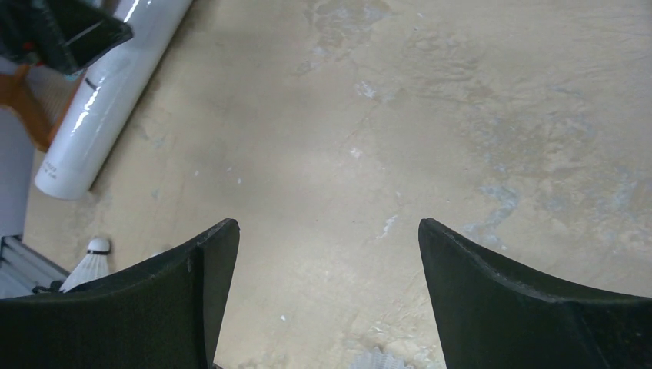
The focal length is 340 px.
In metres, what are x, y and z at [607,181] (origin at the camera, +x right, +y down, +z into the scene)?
(0.207, -0.006, 0.248)

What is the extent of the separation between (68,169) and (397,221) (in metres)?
0.463

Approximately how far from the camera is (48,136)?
54.3cm

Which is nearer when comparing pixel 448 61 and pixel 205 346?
pixel 205 346

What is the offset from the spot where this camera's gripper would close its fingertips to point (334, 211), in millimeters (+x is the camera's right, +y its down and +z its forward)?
(3, 7, 195)

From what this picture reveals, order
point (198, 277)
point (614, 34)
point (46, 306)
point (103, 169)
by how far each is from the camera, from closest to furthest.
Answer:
point (46, 306), point (198, 277), point (614, 34), point (103, 169)

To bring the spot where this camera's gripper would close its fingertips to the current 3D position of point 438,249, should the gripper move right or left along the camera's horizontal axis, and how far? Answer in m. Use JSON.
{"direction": "right", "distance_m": 0.041}

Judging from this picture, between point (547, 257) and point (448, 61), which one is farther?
point (448, 61)

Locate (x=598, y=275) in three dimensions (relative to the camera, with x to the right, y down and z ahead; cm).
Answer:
(20.2, 6.5, 25.0)

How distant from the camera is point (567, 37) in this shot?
0.852ft

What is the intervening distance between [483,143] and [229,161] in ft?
0.922

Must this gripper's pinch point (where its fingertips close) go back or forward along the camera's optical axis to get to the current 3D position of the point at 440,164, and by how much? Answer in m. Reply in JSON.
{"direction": "forward", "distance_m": 0.151}

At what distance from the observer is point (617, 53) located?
9.70 inches

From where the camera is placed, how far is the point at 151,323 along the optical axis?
0.077 m

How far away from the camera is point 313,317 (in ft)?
1.162

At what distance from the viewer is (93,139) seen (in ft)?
1.509

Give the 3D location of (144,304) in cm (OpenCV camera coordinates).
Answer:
(-4.2, 2.6, 7.5)

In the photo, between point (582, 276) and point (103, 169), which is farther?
point (103, 169)

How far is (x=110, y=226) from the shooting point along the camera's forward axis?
506 mm

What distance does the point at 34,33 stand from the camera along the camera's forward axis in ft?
0.849

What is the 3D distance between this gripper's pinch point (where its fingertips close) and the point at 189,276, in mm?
66

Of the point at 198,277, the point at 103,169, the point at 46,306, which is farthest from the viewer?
the point at 103,169

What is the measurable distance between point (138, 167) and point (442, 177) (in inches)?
16.54

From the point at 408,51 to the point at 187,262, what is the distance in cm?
28.8

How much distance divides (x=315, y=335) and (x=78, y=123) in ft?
1.366

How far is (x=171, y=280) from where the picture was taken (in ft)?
0.285

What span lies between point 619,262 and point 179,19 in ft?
1.733
